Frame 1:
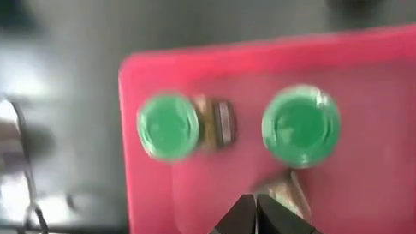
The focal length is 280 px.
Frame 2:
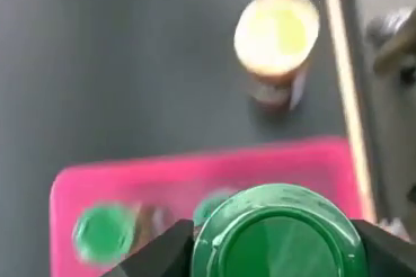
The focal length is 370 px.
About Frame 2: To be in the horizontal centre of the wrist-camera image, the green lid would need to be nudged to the right.
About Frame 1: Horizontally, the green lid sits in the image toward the right.
